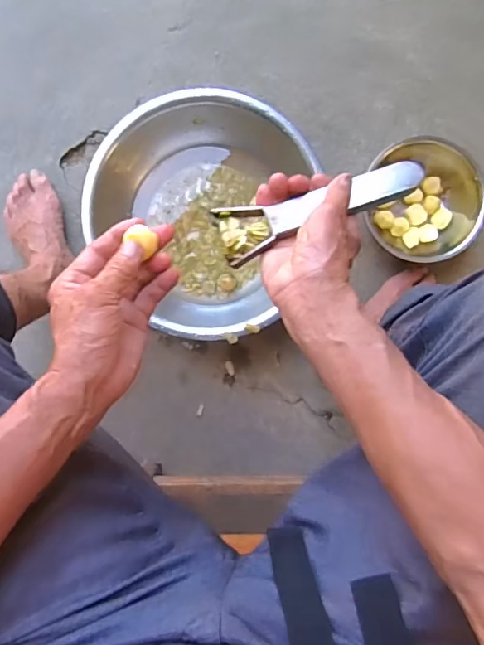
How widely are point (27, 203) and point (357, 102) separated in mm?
563

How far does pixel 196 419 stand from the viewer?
83.0cm

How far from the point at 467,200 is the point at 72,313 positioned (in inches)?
26.82

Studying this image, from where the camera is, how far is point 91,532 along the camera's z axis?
41.5 cm

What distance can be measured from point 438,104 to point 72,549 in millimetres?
882

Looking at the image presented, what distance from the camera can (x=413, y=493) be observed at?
0.33 metres

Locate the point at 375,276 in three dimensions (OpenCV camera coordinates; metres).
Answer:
(0.227, -0.078, 0.838)

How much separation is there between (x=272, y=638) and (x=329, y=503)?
0.389ft

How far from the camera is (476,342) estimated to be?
0.37 m

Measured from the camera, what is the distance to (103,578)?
0.40 m

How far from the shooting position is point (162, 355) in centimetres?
82.6

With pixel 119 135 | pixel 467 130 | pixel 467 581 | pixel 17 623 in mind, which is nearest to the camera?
pixel 467 581

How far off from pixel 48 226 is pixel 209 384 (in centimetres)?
35.6

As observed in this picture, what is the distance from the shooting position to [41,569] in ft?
1.26

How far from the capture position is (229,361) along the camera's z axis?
826 millimetres

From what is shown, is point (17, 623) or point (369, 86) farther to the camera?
point (369, 86)

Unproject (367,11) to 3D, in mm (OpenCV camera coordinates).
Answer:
(212, -525, 835)

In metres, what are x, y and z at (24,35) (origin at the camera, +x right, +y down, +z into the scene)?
(-0.356, -0.469, 0.809)

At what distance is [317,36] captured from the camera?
83.0cm

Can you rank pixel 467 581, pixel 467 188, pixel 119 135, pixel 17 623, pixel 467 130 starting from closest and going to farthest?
pixel 467 581 < pixel 17 623 < pixel 119 135 < pixel 467 188 < pixel 467 130

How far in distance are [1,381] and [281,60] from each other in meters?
0.70

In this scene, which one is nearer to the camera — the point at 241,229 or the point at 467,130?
the point at 241,229
